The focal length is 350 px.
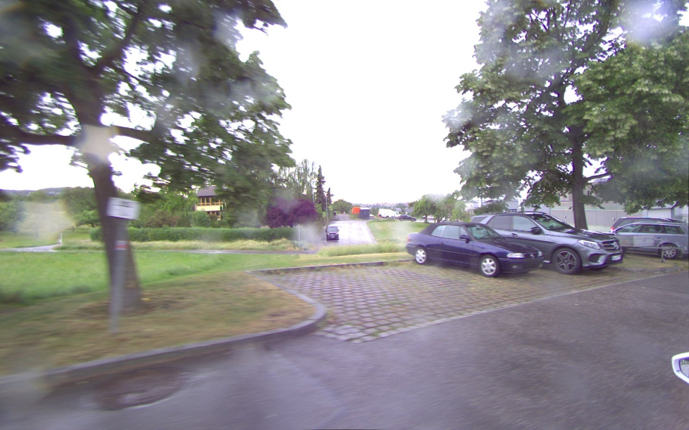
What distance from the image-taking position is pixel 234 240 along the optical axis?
150ft

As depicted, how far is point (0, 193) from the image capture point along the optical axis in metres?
5.31

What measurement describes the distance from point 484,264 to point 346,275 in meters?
3.70

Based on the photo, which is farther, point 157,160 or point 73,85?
point 157,160

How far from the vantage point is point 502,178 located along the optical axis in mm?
11331

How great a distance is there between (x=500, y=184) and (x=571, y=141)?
12.3 feet

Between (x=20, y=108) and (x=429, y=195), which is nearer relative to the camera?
(x=20, y=108)

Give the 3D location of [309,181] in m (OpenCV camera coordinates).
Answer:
(-5.91, -5.51, 55.89)

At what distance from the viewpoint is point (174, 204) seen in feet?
169

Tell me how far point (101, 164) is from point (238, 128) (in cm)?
276

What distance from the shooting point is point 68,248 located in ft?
134

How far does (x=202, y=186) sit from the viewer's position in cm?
516

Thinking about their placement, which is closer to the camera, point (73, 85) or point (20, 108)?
point (20, 108)

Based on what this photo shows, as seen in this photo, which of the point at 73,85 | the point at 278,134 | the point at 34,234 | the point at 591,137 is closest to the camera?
the point at 73,85

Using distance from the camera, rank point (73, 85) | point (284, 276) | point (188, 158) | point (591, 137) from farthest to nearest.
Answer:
point (591, 137)
point (284, 276)
point (188, 158)
point (73, 85)

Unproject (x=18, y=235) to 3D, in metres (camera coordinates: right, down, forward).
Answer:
(-59.23, 3.10, 63.72)

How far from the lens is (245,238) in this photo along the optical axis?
149 feet

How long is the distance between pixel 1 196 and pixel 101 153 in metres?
1.85

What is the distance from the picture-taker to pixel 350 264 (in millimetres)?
10349

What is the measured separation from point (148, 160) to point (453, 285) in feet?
20.5

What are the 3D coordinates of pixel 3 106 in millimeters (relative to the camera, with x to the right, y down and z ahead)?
(-2992, -930, 3073)

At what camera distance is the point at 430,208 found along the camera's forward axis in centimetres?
6612

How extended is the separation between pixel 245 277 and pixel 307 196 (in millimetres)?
45892
